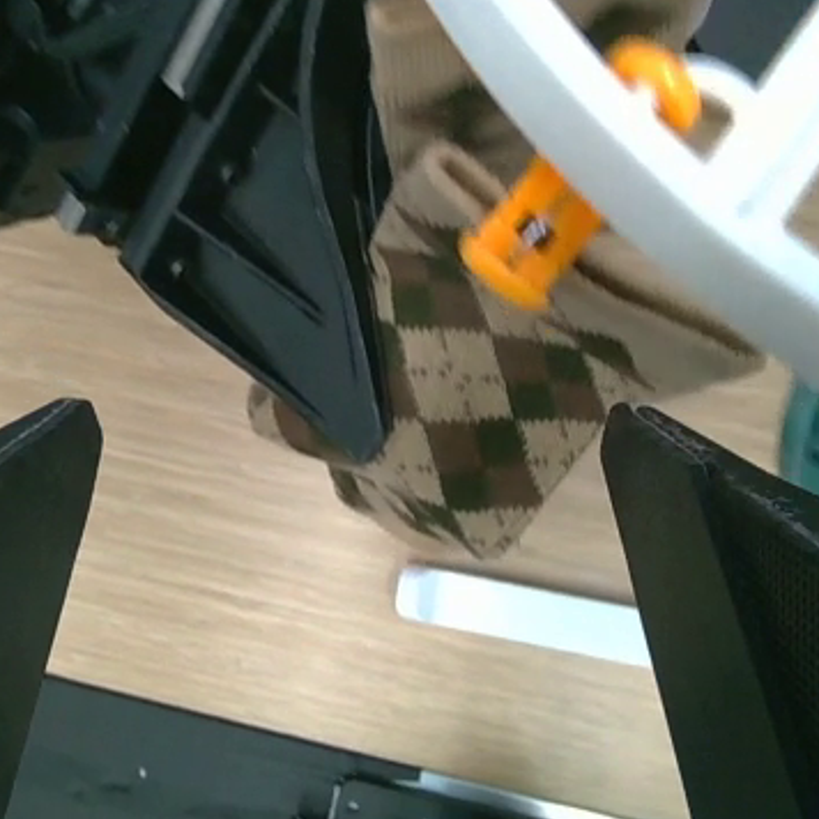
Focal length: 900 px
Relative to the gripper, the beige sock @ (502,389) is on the right.
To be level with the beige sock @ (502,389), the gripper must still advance 3.8 centimeters.
